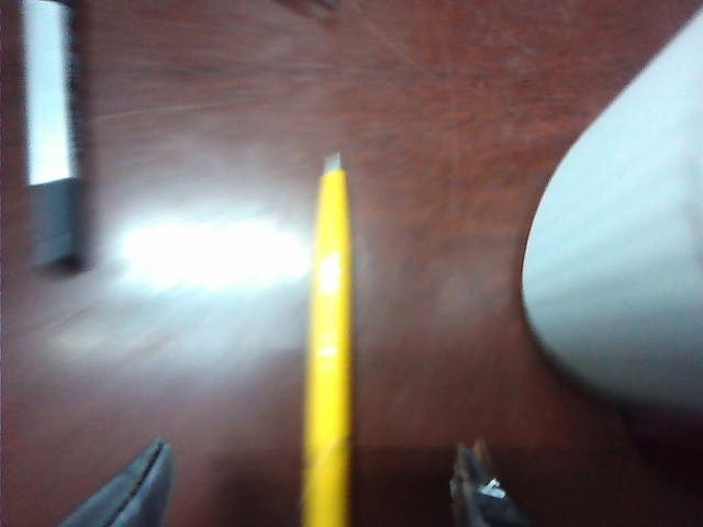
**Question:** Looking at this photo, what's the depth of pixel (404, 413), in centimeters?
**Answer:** approximately 13.5 centimeters

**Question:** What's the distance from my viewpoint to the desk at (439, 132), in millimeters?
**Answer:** approximately 154 millimeters

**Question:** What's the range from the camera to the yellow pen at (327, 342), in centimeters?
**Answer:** approximately 13.0 centimeters

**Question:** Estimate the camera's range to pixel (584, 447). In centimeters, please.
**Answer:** approximately 13.5 centimeters

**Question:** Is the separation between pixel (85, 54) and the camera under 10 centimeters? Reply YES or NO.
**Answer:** NO

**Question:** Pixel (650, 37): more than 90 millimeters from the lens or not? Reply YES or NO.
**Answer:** YES

